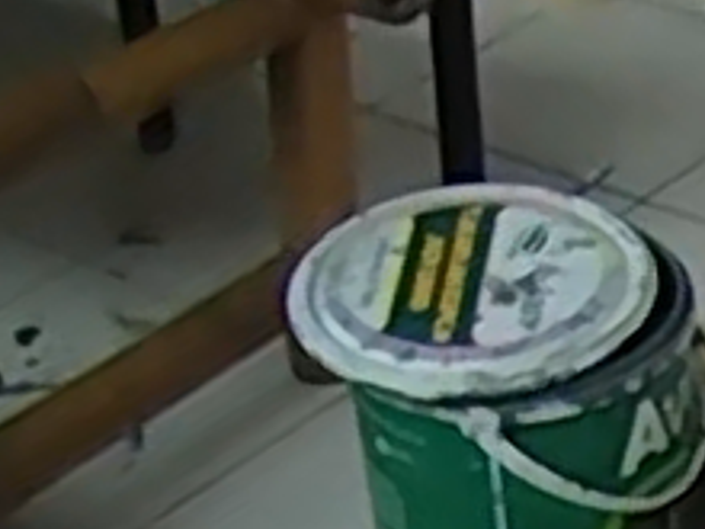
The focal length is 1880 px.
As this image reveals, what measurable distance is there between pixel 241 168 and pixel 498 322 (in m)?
0.666

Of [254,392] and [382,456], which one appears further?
[254,392]

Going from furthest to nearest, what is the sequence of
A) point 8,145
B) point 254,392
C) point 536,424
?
point 254,392 → point 8,145 → point 536,424

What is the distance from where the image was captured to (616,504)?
3.053 feet

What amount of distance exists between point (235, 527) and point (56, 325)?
12.80 inches

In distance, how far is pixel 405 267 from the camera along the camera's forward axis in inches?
37.98

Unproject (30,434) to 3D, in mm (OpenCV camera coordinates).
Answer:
(-187, 99, 1107)

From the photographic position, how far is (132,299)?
1.430 metres

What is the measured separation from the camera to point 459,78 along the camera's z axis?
4.417ft

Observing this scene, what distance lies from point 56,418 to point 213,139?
1.389ft

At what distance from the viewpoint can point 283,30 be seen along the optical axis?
114.1 cm

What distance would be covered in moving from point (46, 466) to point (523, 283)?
1.126 feet

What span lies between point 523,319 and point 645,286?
0.069m

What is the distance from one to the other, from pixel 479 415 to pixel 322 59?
0.392 meters

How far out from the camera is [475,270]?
947 mm

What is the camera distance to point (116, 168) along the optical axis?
1448 mm

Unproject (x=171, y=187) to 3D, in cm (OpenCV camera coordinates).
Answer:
(-14.1, -5.9, 149.3)

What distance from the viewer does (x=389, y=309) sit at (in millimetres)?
928

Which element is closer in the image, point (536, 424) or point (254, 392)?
point (536, 424)

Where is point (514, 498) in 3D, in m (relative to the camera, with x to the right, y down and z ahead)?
(0.080, 0.115, 0.923)

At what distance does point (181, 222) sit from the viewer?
1.522 m

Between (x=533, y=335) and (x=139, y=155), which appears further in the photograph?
(x=139, y=155)

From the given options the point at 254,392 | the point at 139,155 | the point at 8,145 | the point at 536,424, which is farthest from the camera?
the point at 139,155
